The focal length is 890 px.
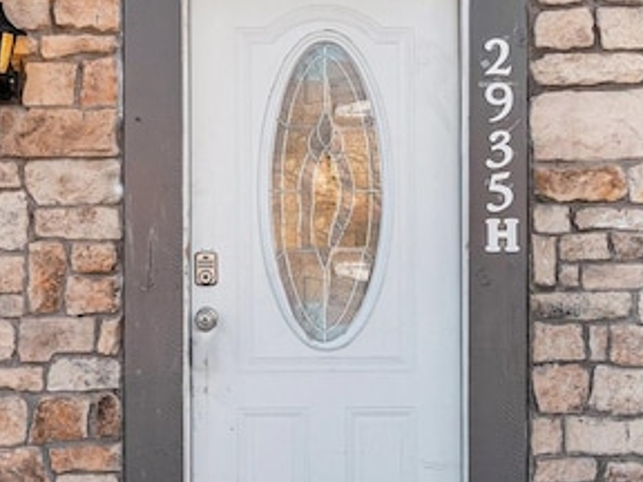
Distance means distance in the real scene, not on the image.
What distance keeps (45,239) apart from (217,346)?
2.17ft

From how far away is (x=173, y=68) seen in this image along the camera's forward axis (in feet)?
9.42

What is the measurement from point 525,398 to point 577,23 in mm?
1228

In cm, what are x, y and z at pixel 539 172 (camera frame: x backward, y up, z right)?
(-288, 22, 71)

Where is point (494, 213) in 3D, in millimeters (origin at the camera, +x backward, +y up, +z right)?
(-2878, 92, 560)

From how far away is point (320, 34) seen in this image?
2.97 meters

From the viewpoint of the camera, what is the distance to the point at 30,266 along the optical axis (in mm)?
2874

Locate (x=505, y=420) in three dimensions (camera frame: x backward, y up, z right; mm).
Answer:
(-2893, -579, 595)

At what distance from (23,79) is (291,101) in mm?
877

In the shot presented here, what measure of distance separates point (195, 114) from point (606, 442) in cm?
172

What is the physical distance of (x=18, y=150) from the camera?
113 inches

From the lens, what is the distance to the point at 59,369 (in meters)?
2.89

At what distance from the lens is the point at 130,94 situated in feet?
9.40

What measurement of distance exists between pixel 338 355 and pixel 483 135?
34.5 inches

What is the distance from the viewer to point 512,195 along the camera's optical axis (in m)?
2.88

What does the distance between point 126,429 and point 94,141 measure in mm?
937

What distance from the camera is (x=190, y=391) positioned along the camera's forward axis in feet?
9.72

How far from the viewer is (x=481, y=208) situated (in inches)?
113
